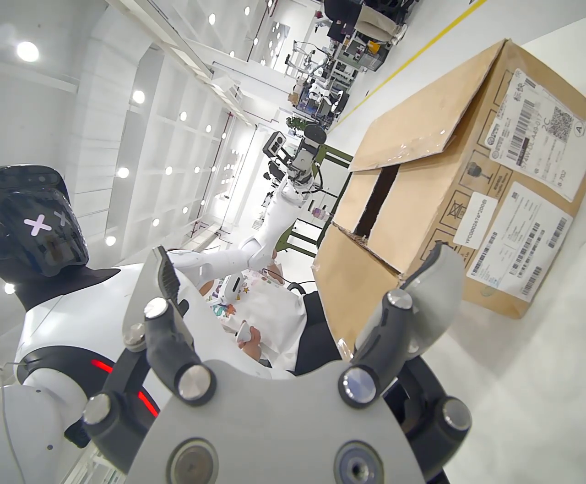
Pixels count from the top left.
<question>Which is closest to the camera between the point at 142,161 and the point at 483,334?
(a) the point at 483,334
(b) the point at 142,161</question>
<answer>a</answer>
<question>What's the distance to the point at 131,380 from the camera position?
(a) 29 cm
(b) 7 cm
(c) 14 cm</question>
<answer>b</answer>
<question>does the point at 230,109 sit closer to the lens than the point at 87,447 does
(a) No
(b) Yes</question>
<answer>a</answer>
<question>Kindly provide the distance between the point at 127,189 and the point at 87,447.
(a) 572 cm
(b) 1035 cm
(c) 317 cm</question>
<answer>a</answer>
